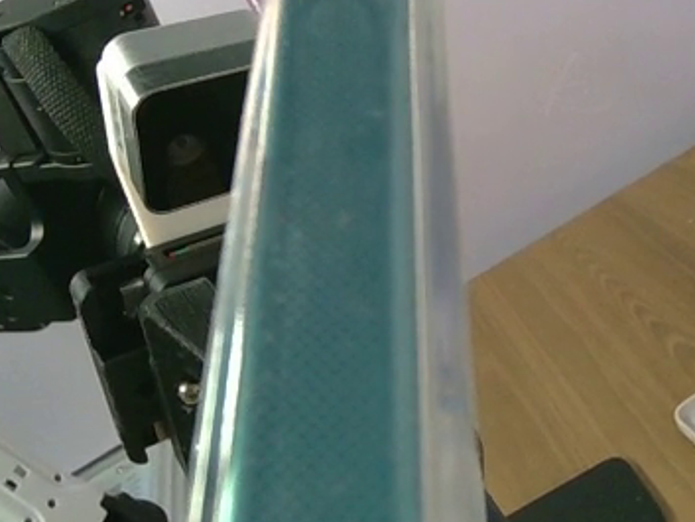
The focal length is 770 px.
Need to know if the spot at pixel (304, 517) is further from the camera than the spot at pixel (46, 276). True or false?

false

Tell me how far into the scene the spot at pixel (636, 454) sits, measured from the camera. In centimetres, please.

54.4

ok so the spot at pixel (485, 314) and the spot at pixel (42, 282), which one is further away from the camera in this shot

spot at pixel (485, 314)

